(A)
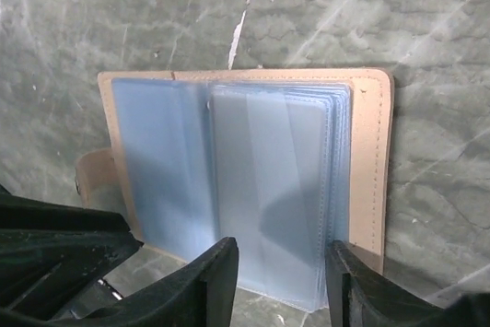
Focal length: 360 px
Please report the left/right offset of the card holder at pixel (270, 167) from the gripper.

Should be 0.007 metres to the left.

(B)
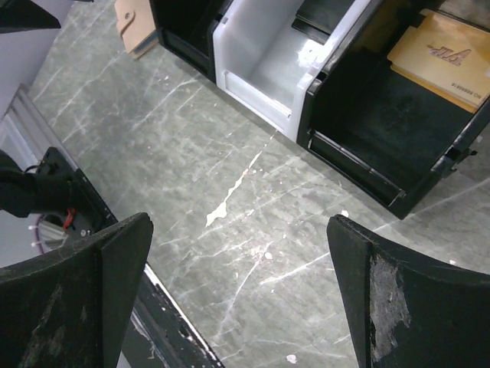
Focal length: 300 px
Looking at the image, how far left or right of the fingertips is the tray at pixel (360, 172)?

Something like 0.098 metres to the right.

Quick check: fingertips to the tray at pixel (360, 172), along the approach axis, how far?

0.091 metres forward.

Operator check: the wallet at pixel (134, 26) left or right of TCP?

Left, no doubt.

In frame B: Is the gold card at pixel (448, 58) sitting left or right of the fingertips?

Going by the photo, right.

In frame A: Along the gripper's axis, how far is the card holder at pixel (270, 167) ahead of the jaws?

Roughly 0.025 metres ahead of the tips.

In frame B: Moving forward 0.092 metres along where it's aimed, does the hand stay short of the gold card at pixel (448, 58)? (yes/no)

Yes

